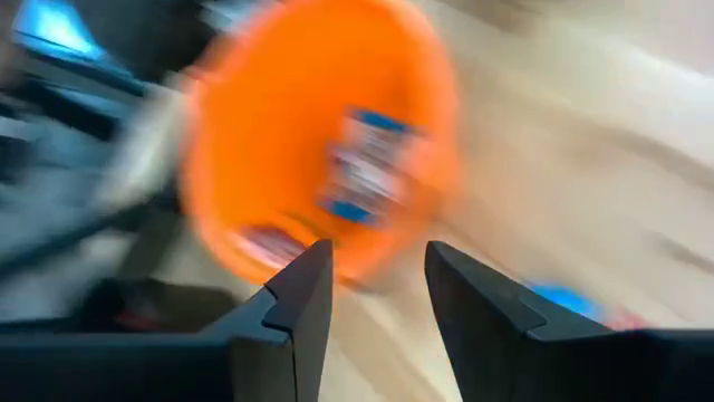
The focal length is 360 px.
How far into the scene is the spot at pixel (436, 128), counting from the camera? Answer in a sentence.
The spot at pixel (436, 128) sits about 15 centimeters away.
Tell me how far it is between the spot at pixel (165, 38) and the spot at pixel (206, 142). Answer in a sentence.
I get 12 centimeters.
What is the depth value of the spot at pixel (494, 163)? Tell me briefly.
27 centimeters or so.
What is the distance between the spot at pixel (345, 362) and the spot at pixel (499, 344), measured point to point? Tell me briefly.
Estimated: 27 centimeters.
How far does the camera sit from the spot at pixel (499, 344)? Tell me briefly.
7 centimeters or so.
